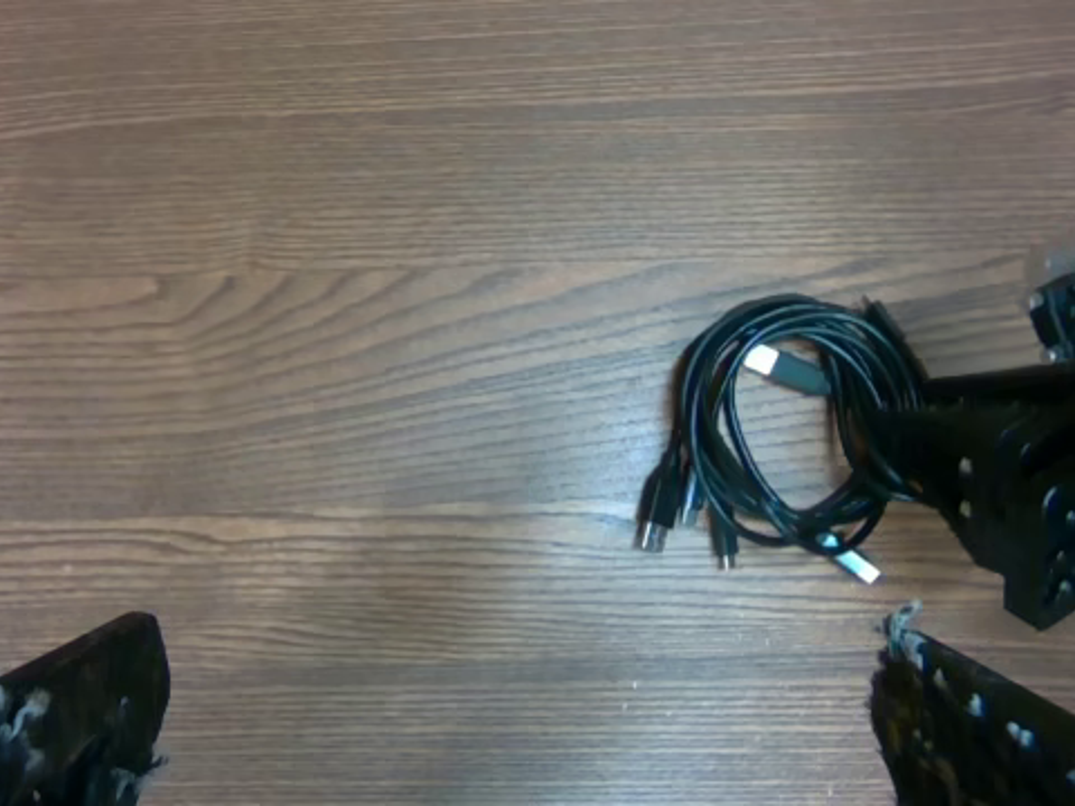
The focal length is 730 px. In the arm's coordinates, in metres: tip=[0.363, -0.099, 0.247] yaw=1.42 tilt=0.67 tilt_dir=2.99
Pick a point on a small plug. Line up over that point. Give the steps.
Small plug: at (659, 502)
Spot straight below the gripper: (523, 588)
Error right in the picture ≈ 0.064 m
Error up in the picture ≈ 0.040 m
Picture right, in the arm's axes = (cos(yaw), sin(yaw)) = (cos(1.42), sin(1.42)) = (0.150, 0.989)
Picture up, in the arm's axes = (-sin(yaw), cos(yaw)) = (-0.989, 0.150)
Move = error right × picture right + error up × picture up = 0.064 × (0.150, 0.989) + 0.040 × (-0.989, 0.150) = (-0.030, 0.069) m
New position = tip + move = (0.363, -0.099) + (-0.030, 0.069) = (0.333, -0.030) m
Length of the move = √((-0.030)² + 0.069²) = 0.075 m
Already lined up (within 0.02 m)? 0.075 ≥ 0.02, so no
